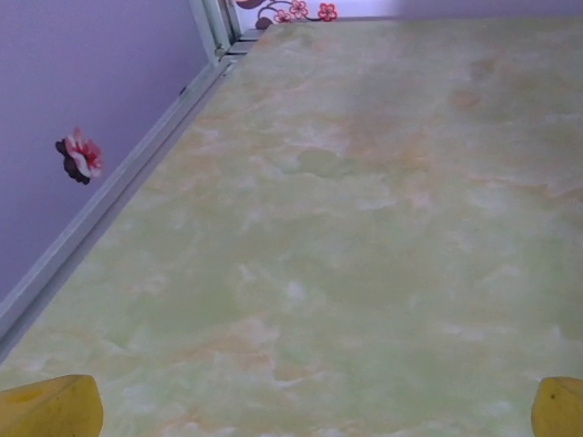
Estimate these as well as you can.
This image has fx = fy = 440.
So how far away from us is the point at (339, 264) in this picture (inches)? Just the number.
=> 8.7
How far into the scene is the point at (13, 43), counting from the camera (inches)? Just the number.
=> 11.6
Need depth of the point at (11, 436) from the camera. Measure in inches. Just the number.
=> 2.7
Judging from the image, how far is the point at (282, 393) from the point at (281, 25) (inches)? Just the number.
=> 15.2
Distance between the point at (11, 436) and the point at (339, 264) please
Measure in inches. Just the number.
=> 6.6
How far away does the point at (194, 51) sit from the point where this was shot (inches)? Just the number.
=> 18.5
